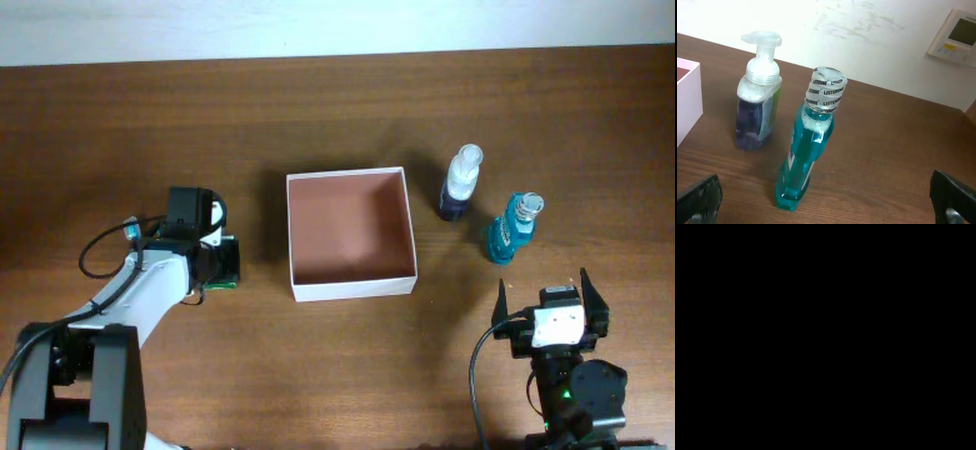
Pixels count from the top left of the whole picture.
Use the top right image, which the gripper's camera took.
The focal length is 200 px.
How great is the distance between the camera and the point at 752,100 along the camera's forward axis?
9.80 inches

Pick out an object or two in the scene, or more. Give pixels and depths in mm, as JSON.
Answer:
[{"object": "blue mouthwash bottle", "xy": [810, 146], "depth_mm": 188}]

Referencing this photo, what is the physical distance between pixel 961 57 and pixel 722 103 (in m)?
0.66

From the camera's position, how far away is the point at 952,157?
1.502ft

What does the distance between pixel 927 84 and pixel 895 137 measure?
0.999 ft

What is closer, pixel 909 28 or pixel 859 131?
pixel 859 131

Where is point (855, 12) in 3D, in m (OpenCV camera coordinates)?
(0.075, -0.260, 0.530)

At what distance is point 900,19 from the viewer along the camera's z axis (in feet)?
1.79

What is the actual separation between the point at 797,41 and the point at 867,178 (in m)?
0.42

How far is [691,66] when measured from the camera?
27.8cm

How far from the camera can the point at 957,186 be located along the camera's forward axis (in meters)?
0.08

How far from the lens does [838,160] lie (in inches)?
13.57

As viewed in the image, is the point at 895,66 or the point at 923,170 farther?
the point at 895,66

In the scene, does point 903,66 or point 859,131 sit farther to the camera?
point 903,66

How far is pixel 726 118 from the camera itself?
341 millimetres

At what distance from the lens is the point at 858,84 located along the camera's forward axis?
0.63m

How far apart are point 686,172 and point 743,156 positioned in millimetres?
72

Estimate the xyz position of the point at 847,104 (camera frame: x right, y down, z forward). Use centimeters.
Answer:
(5.1, -1.9, 50.7)
